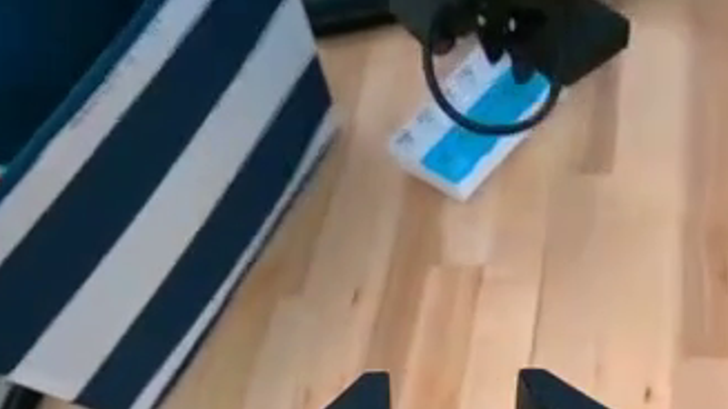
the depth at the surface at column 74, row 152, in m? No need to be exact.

0.43 metres

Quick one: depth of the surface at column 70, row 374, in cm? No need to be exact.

47 centimetres

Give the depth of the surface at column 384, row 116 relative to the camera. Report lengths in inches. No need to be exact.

28 inches

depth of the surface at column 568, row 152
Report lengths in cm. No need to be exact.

58 centimetres

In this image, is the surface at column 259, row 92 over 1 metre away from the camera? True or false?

false

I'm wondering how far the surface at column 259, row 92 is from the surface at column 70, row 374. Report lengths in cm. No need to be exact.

25 centimetres

